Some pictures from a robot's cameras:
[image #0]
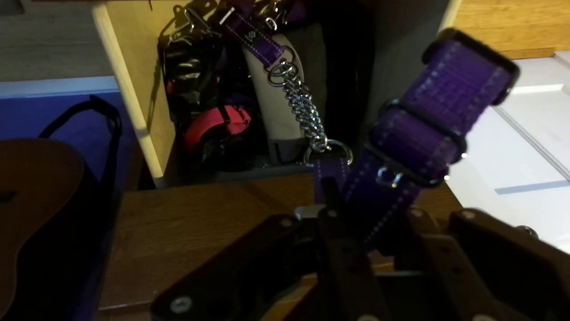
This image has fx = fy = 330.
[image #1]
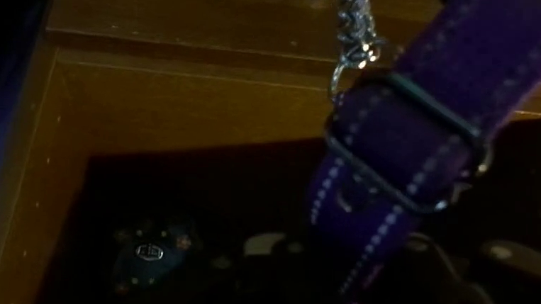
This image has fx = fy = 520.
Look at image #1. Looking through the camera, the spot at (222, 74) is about 35.0 cm away.
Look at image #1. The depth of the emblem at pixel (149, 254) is 52.2 cm.
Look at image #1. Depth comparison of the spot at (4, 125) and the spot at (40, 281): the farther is the spot at (4, 125).
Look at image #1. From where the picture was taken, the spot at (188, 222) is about 54.8 cm away.
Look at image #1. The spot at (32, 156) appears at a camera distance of 30.3 cm.
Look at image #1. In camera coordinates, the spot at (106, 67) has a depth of 33.9 cm.
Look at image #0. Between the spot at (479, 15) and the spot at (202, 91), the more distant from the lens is the spot at (479, 15).
